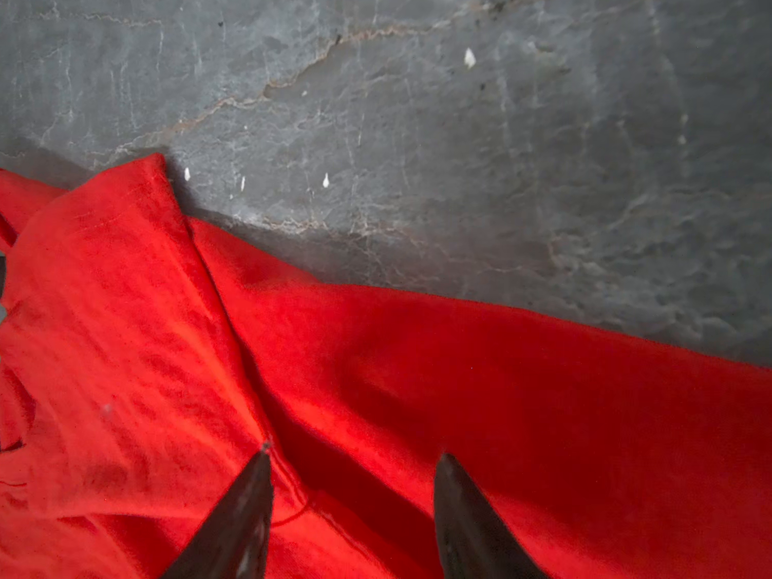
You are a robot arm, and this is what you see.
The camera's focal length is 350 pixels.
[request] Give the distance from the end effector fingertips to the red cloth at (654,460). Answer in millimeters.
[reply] I estimate 74 millimeters.
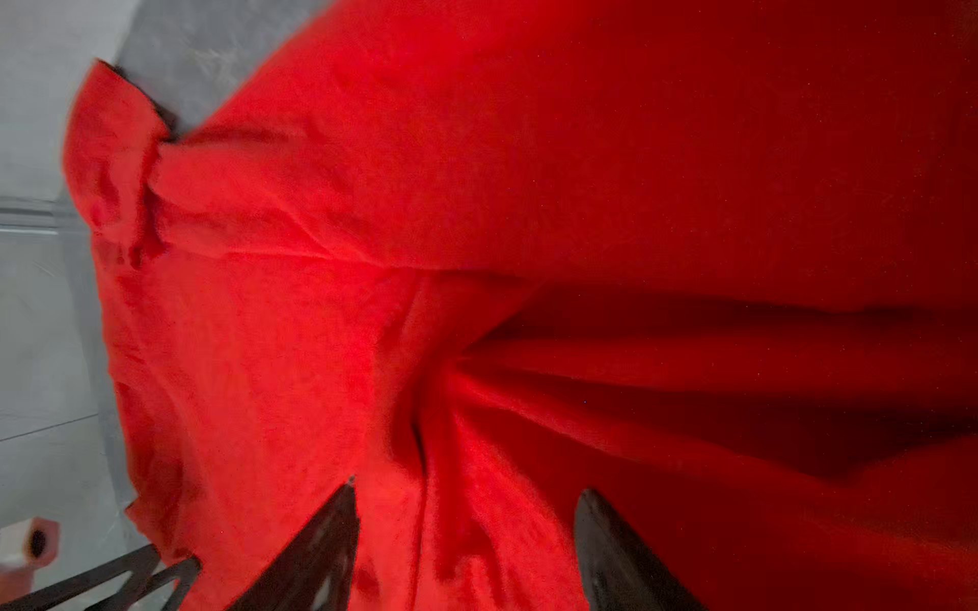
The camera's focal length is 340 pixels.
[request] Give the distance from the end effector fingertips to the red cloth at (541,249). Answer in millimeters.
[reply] I estimate 74 millimeters.
